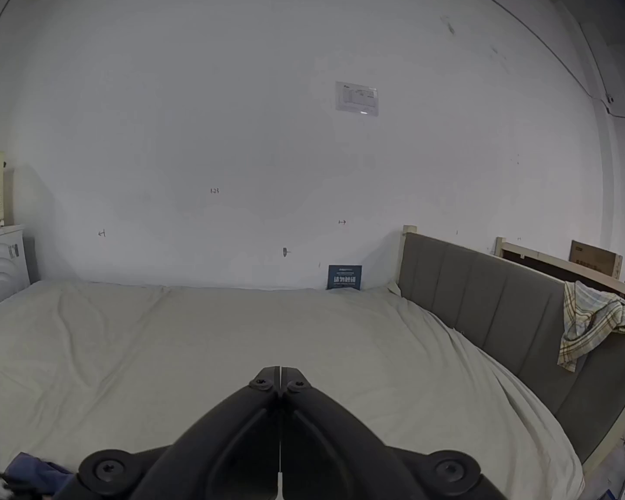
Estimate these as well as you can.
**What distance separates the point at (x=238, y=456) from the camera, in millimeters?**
55 mm

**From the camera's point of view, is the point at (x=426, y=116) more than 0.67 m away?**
yes

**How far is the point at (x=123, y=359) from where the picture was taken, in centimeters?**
46.9 cm

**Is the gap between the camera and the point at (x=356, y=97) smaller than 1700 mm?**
yes

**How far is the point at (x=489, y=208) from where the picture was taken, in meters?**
1.373 m

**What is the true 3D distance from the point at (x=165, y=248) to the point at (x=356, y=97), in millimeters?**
1224 mm

